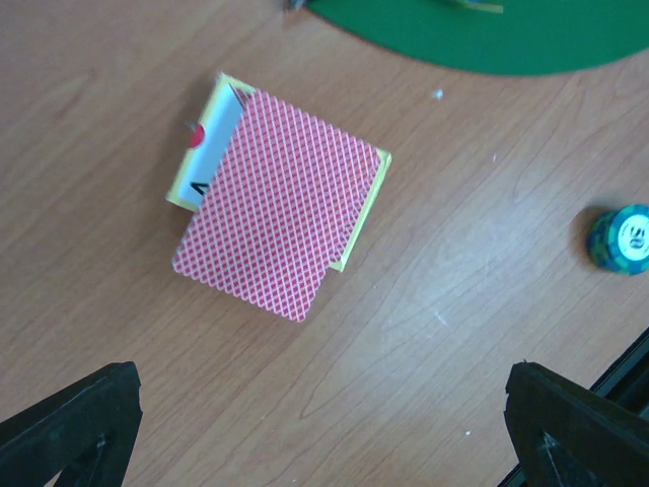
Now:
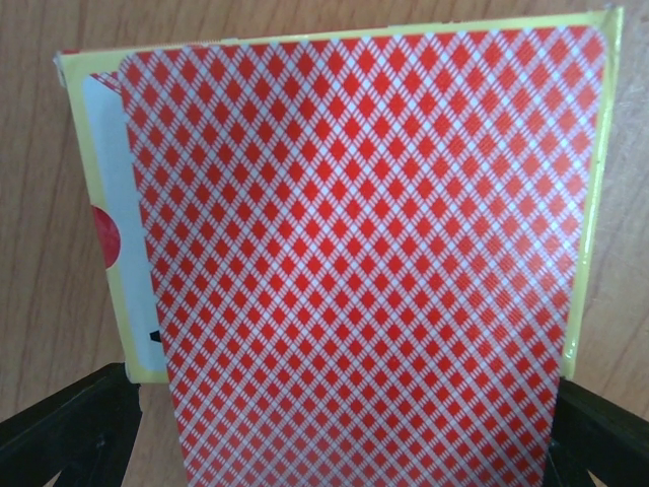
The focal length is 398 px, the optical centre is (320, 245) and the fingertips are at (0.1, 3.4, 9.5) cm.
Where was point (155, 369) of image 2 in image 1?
[183, 198]
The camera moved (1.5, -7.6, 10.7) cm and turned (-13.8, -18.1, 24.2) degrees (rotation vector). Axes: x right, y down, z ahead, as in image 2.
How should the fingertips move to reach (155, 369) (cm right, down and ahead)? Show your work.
In image 1: (183, 198)
Lens distortion: small
Corrected for the turn = (183, 198) rotated by (13.8, 18.1, -24.2) degrees = (281, 139)
Shift in y = 139 − 369 = -230 px
Pixels from centre = 139 − 245 = -106 px
Depth = (focal length × move down − pixels from centre × move ahead) / shift = (398 × (-7.6) − (-106) × 10.7) / (-230) = (-3024.8 − (-1134.2)) / (-230) = -1890.6 / (-230) = 8.2 cm
Right of the camera = (x − centre x) × depth / focal length = (155 − 320) × 8.2 / 398 = -3.4 cm
Down from the camera = (y − centre y) × depth / focal length = (369 − 245) × 8.2 / 398 = 2.6 cm
Offset = (right, down, depth) − fingertips = (-3.4, 2.6, 8.2) − (0.1, 3.4, 9.5) = (-3.5, -0.8, -1.3) cm
Is that point where the fingertips would close? maybe
